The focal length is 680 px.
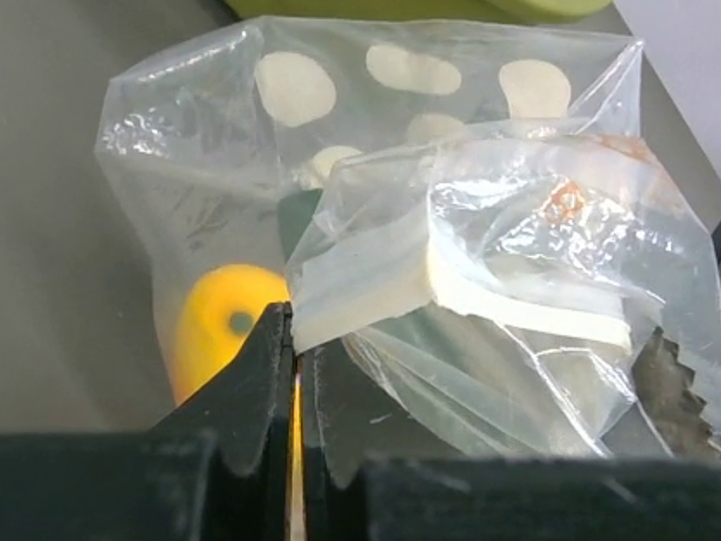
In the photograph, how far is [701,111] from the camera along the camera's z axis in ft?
2.322

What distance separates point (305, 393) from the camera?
0.320ft

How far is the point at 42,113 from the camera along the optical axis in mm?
313

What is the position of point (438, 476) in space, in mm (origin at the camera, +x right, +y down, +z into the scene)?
(4, 10, 34)

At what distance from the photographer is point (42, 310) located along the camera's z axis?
0.970 ft

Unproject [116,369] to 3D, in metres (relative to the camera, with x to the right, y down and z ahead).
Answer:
(-0.114, 0.046, 0.310)

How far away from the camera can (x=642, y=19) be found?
69.1 cm

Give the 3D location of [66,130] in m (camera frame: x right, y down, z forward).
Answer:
(-0.146, -0.069, 0.319)

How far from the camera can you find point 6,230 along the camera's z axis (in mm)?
293

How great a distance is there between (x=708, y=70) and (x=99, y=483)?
76.8 cm

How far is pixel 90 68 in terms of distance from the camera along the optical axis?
33.3 centimetres

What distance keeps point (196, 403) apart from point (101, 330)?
0.791ft

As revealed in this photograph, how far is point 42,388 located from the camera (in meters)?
0.289

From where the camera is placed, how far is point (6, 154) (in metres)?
0.300

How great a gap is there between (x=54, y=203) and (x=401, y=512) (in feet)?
1.035
